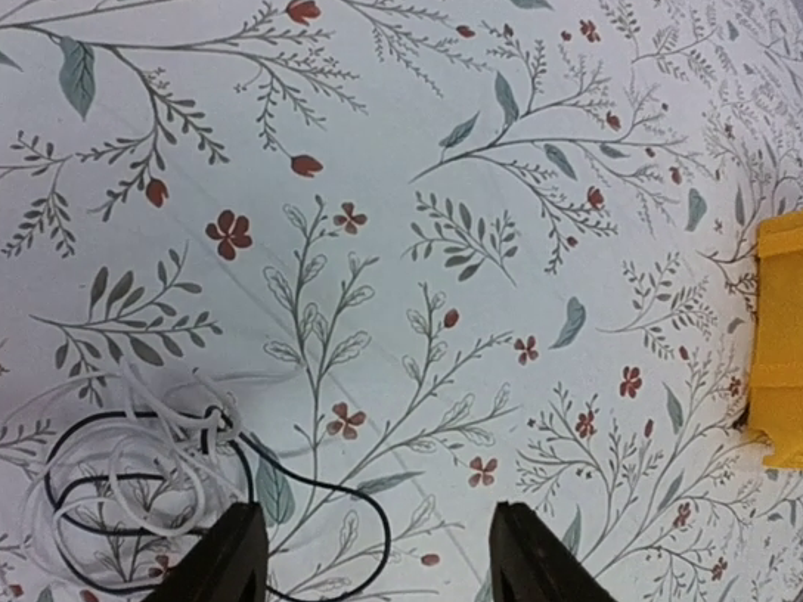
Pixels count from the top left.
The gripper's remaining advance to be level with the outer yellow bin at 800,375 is 11.1 cm.
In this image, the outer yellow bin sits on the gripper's right.
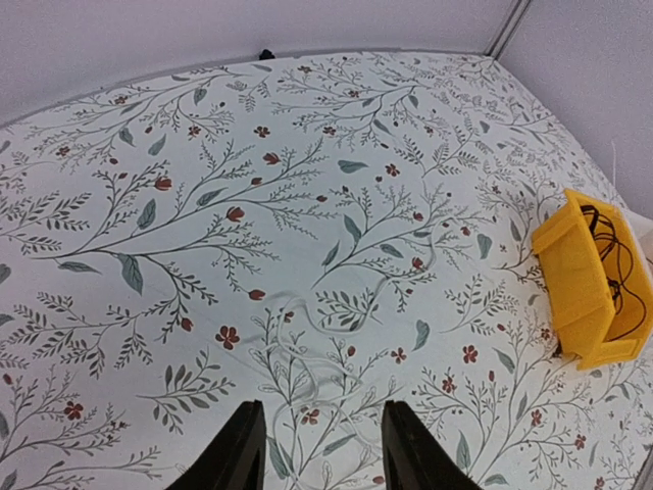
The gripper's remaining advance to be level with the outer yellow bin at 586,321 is 13.8 cm.
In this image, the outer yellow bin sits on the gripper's right.
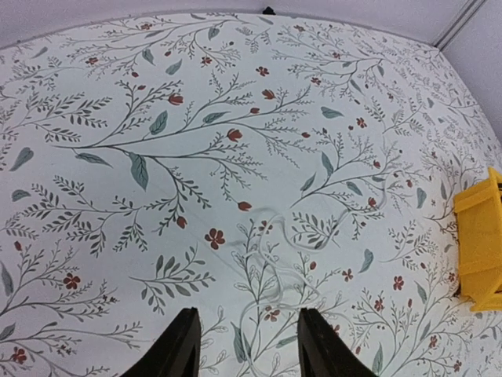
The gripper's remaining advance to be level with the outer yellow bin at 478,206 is 16.3 cm.
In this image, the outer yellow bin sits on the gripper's right.
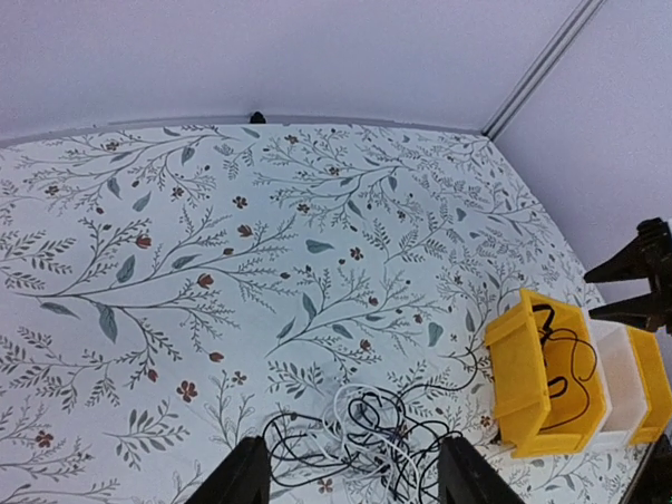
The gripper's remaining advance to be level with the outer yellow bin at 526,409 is 17.7 cm.
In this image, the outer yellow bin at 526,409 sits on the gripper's right.
